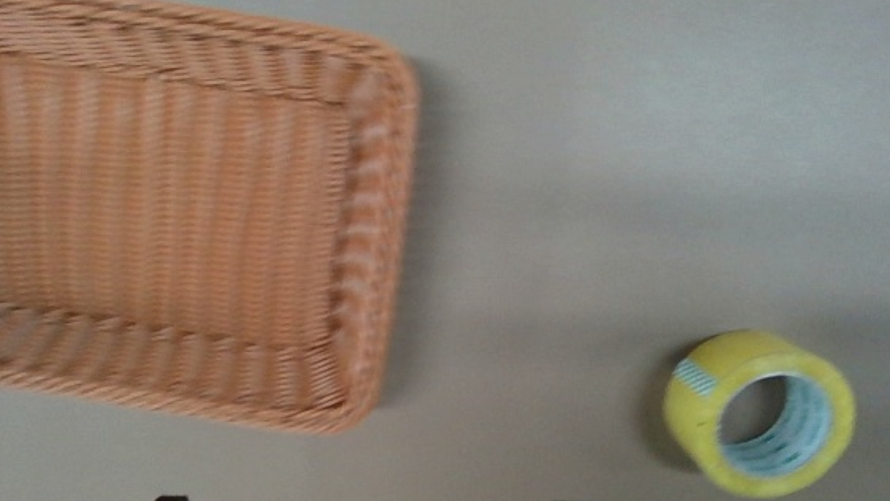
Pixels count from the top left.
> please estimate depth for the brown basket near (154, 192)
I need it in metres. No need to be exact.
0.42
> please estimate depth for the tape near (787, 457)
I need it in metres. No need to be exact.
0.43
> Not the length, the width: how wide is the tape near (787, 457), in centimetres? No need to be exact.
12
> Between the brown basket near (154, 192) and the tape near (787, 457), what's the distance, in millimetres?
481
